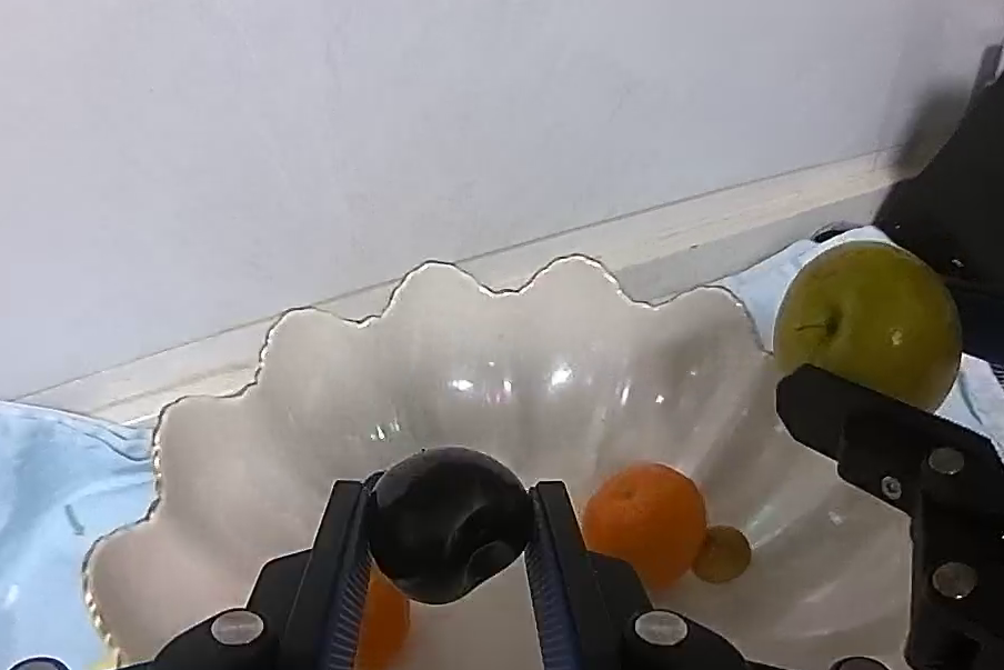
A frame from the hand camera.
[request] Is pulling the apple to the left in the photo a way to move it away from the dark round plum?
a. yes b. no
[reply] b.
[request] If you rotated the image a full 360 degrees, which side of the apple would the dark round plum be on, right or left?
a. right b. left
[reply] b.
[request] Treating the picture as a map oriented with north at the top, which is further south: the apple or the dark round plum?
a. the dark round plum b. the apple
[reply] a.
